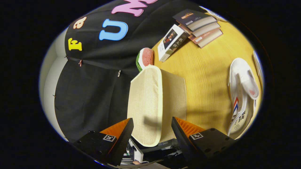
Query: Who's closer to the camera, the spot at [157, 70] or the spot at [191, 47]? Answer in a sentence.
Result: It's the spot at [157, 70].
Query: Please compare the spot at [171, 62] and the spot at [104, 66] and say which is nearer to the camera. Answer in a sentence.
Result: That would be the spot at [171, 62].
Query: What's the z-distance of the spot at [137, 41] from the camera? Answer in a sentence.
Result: I'd estimate 0.652 meters.
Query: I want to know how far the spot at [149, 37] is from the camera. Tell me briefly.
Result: Roughly 0.614 meters from the viewpoint.
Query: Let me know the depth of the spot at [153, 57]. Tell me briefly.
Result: About 0.623 meters.
